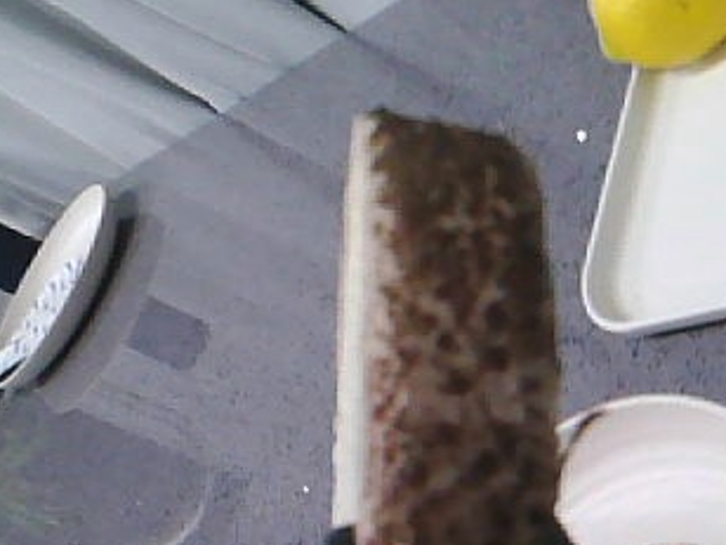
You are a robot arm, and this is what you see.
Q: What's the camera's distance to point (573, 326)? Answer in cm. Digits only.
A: 45.1
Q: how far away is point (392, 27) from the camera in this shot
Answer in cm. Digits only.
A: 76.7
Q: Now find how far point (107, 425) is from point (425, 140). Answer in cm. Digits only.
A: 78.8
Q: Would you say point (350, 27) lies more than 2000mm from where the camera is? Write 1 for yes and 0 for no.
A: 0
